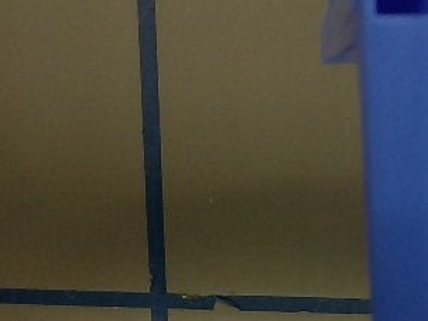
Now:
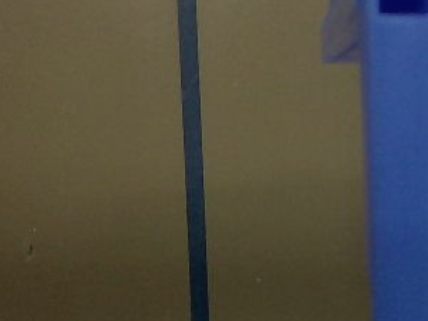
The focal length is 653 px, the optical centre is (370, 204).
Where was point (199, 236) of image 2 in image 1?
[155, 157]
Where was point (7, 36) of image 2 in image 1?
out of view
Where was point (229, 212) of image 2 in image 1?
[183, 134]
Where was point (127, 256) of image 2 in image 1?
[87, 175]
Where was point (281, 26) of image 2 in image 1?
out of view
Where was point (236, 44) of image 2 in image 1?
out of view
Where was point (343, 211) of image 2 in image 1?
[292, 135]
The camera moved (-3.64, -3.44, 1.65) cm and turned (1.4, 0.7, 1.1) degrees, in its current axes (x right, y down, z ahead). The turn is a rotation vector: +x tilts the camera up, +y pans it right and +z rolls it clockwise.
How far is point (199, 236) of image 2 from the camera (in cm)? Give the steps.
In image 1: (155, 157)
Lens distortion: small
With the camera's turn undone = (155, 157) rotated by (-1.4, -0.7, -1.1) degrees = (146, 177)
Disparity in y = 177 - 236 = -59 px
Pixels from centre = 177 - 204 = -27 px
Depth = (focal length * move down - pixels from centre * move ahead) / disparity = (653 * (-3.44) - (-27) * 1.65) / (-59) = (-2246.32 - (-44.55)) / (-59) = -2201.77 / (-59) = 37.3 cm
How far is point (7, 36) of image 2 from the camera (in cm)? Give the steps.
In image 1: out of view, so can't triangulate
Depth ~ 35.5 cm
